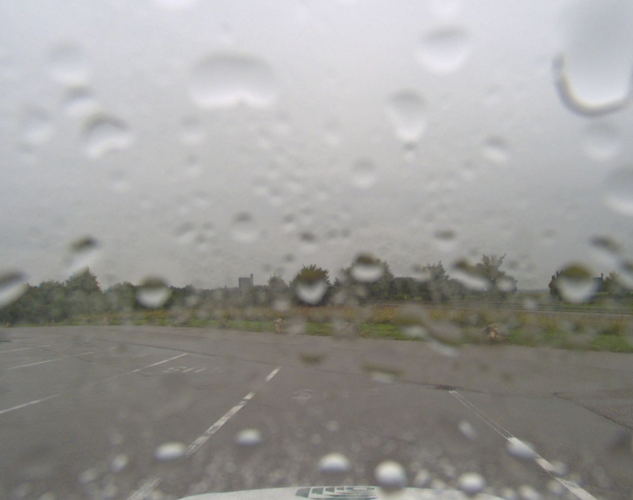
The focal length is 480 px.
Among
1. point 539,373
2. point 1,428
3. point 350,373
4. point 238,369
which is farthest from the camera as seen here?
point 238,369

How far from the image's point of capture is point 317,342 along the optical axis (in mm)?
17855

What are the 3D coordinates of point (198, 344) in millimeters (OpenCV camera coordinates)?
(-4590, 3679, 18870)

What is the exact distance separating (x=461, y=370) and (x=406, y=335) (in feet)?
25.7

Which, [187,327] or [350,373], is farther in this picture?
[187,327]

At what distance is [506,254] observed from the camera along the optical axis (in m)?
65.1

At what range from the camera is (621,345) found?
12644 mm

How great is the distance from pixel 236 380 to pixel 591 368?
7420 millimetres

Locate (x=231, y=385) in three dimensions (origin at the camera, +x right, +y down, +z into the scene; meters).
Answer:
(-1.66, 2.63, 9.32)

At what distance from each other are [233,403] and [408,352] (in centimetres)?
729

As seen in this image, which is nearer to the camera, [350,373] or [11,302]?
[350,373]

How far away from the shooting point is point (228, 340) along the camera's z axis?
20220 mm

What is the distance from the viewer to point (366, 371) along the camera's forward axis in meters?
10.7

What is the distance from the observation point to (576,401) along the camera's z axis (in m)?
6.90

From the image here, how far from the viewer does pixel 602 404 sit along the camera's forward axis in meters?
6.63

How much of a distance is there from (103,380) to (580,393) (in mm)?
9179

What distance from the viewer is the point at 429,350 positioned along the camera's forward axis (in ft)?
45.9

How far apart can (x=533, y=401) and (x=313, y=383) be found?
13.4 ft

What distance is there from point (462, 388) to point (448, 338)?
8257 mm

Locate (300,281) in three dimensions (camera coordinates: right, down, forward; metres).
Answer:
(-2.30, 4.88, 75.23)

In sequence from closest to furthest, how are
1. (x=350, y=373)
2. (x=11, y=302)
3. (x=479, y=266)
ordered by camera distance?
1. (x=350, y=373)
2. (x=479, y=266)
3. (x=11, y=302)

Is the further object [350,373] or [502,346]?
[502,346]

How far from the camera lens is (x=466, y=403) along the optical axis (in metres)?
7.08
